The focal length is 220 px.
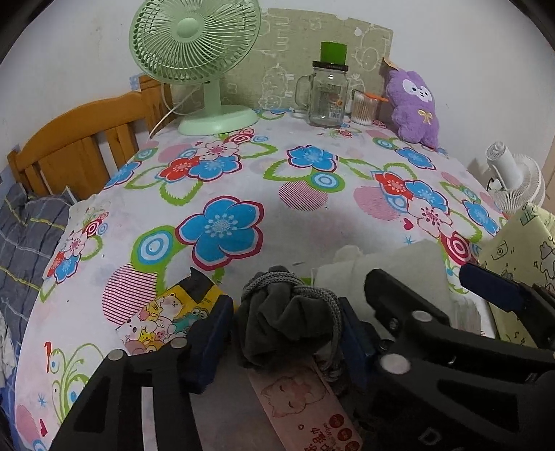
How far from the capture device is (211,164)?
29.8cm

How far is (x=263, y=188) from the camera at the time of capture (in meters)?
0.254

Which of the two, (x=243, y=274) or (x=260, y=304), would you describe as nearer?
(x=260, y=304)

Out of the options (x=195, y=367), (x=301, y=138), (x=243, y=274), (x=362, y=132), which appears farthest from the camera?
(x=362, y=132)

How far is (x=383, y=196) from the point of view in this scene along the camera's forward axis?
0.251 m

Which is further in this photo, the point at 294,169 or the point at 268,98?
the point at 268,98

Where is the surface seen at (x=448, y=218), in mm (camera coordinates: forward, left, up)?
(229, -220, 13)

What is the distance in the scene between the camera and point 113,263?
170 millimetres

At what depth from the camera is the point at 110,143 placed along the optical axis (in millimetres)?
511

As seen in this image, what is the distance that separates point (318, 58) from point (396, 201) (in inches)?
16.92

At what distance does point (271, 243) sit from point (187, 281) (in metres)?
0.081

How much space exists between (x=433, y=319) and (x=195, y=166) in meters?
0.314

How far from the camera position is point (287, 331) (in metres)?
0.091

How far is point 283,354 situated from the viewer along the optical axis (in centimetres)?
9.2

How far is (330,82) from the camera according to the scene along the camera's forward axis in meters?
0.361

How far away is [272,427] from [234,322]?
0.070m

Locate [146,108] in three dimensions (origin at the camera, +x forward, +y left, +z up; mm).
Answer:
(452, 340, 312)

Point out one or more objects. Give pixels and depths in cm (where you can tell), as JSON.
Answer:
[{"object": "floral tablecloth", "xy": [242, 192], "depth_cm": 24.7}, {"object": "dark grey bundled sock", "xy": [286, 323], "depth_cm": 9.2}, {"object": "glass jar", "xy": [328, 94]}, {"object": "white fan", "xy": [515, 181]}, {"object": "cartoon packet", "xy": [162, 316], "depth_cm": 11.6}, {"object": "green fan", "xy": [195, 51]}]
